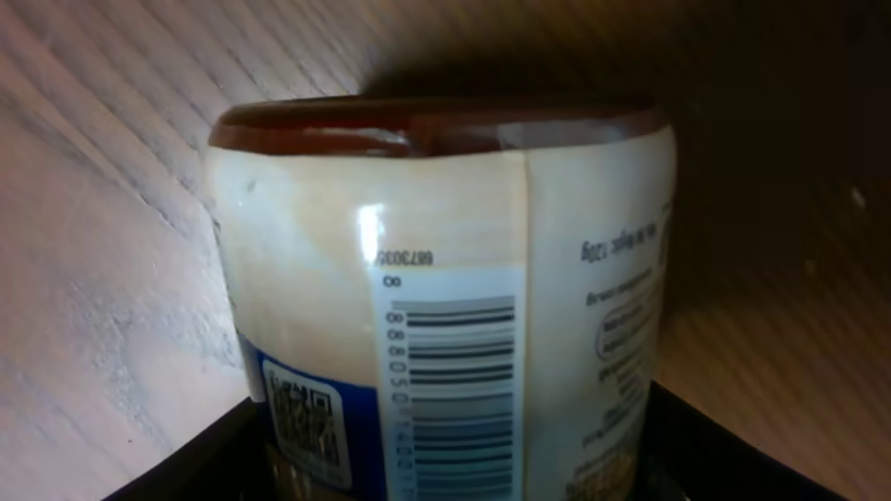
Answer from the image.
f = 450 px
Where is the jar at column 446, row 238 left-right relative to the gripper fingers, and how far?
1 millimeter to the right

the move, not forward, that aims the claw at the barcode at column 453, row 404?
A) 2 millimeters to the right, then 31 millimeters up
B) 2 millimeters to the right, then 31 millimeters down
A

how far from the small QR code at column 302, row 416 are the gripper tips right now
A) 75 millimeters
B) 40 millimeters
C) 21 millimeters
B

From what the wrist cam shows, up or down to be dead-on the jar at column 446, row 238?
A) up
B) down
A

How far into the scene is the barcode at column 453, row 404, counting from the camera?
A) 23 millimeters
B) 36 millimeters
C) 55 millimeters
D) 86 millimeters
C

